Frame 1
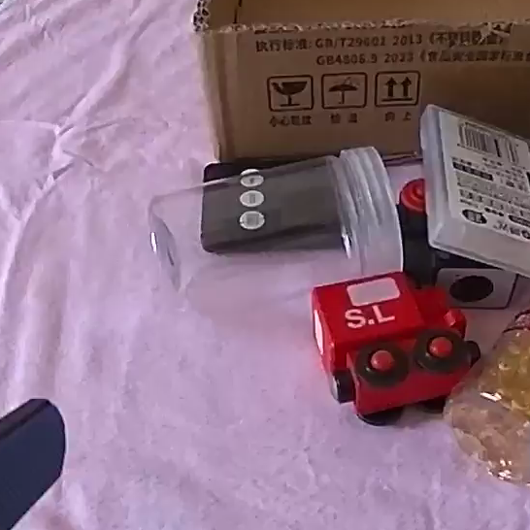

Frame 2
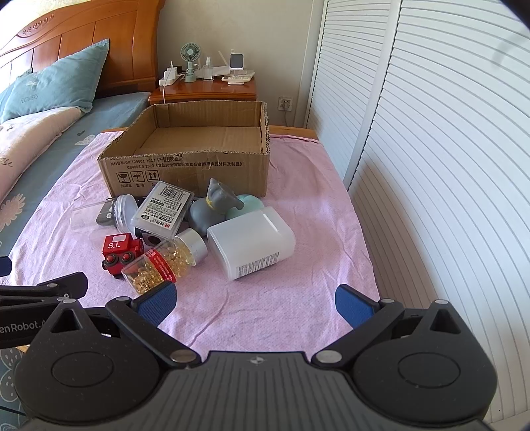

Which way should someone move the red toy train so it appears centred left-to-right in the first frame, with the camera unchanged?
left
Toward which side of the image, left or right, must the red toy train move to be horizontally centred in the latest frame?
right
